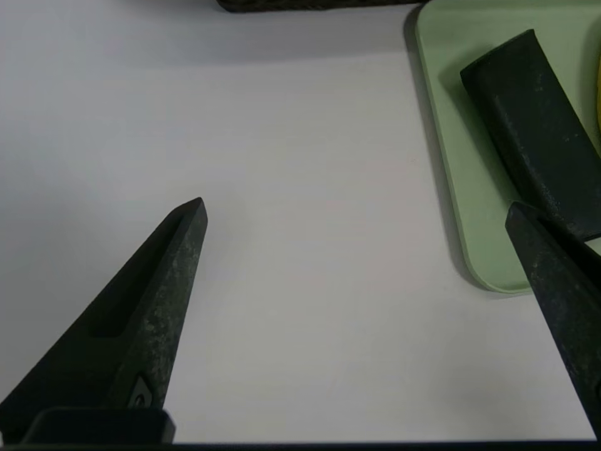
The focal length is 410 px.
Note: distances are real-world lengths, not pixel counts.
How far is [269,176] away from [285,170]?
1.3cm

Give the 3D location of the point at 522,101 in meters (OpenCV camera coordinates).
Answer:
(0.177, -0.099, 0.310)

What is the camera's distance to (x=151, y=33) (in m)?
0.343

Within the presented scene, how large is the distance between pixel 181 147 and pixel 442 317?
24.1 centimetres

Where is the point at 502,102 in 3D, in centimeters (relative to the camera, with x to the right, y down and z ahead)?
(16.1, -9.8, 31.1)

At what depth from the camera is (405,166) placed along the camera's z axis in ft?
1.085

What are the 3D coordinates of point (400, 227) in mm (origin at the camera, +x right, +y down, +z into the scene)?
(80, 2, 318)

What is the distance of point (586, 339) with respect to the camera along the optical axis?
8.2cm

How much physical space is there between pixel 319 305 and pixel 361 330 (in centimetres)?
3.6

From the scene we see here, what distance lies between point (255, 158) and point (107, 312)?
0.825ft

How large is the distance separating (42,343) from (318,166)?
232 millimetres

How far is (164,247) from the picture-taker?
10.2 centimetres

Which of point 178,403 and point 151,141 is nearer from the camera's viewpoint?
point 178,403

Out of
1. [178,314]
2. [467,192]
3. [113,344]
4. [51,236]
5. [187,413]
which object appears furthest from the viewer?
[467,192]

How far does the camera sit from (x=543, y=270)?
10.0 centimetres

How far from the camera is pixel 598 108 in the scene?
346 mm

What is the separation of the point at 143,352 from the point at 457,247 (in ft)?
0.936

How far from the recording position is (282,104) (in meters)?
0.336

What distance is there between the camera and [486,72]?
0.316m

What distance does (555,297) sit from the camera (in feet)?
0.309

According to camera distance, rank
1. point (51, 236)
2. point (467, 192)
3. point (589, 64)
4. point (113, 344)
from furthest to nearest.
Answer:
point (589, 64), point (467, 192), point (51, 236), point (113, 344)

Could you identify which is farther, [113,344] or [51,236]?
[51,236]
